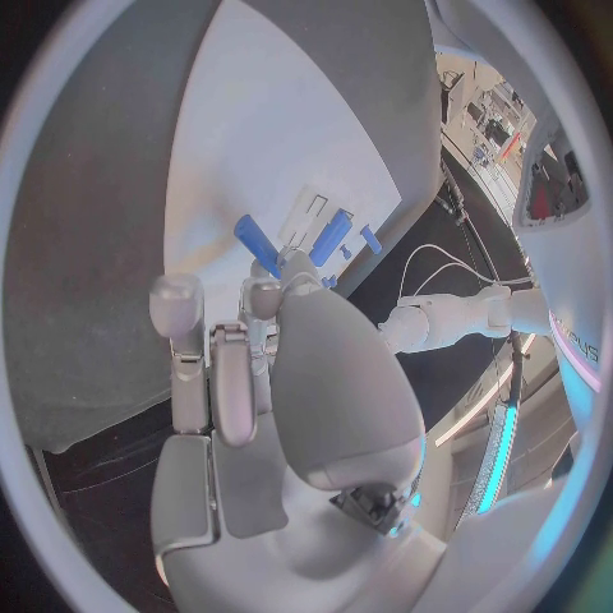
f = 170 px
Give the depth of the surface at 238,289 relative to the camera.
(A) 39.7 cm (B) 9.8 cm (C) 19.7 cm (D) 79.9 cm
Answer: (C)
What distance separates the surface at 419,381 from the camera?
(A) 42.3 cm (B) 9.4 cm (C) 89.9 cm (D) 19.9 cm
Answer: (C)
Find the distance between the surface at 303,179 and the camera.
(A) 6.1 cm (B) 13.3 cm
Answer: (B)
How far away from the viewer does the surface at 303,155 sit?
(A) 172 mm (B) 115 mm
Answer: (B)
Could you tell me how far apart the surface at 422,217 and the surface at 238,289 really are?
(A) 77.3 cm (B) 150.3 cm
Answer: (A)
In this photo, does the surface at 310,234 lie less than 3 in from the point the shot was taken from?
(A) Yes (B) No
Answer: (B)
